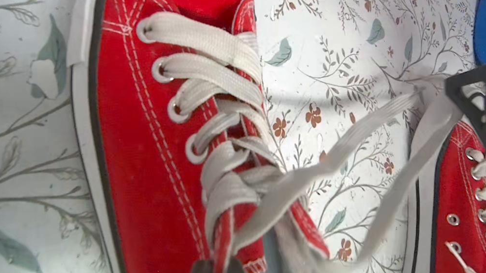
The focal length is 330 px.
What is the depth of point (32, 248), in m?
0.13
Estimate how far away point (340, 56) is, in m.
0.25
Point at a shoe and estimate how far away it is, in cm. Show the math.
Pixel: (164, 59)
Edge pixels: (81, 151), (265, 114)
Span in pixels = √((265 - 81)² + (151 - 114)²) = 188 px
True span ≈ 7.3 cm
Depth = focal length × true span / span in pixels = 330 × 7.3 / 188 = 12.8 cm
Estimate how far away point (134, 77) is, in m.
0.13
